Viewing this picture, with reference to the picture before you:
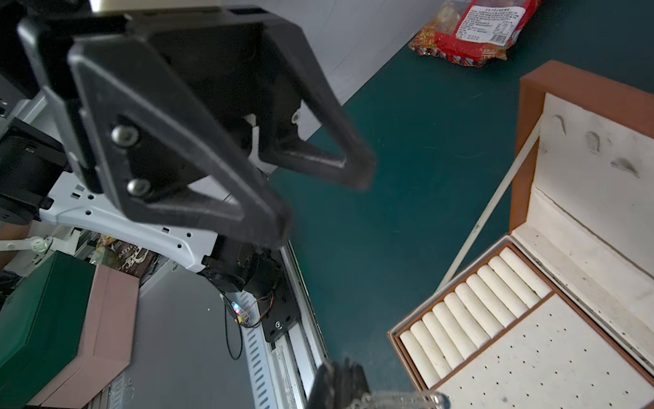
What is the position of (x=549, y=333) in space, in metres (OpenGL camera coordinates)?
(0.198, -0.107, -0.280)

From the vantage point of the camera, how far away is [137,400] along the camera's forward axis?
64.0 centimetres

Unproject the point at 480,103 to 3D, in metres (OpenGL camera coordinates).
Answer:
(0.256, 0.156, -0.523)

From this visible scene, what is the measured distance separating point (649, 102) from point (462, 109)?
37.7cm

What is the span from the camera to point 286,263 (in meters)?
0.584

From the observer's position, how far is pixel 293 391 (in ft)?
1.494

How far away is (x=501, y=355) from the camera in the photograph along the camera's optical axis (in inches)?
11.49

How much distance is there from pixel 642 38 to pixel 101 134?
24.75 inches

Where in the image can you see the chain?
(390, 402)

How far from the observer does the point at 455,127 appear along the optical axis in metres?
0.528

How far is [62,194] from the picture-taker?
36.4cm

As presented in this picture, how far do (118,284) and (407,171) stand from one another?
2.448ft

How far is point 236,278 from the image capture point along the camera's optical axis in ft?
1.556

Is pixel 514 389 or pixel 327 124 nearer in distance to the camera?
pixel 327 124

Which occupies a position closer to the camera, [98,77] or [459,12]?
[98,77]

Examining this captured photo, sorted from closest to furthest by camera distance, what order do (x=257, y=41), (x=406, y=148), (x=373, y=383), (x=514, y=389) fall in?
(x=257, y=41) → (x=514, y=389) → (x=373, y=383) → (x=406, y=148)

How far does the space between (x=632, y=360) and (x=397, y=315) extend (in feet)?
0.776

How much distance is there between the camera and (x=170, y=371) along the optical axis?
0.626 m
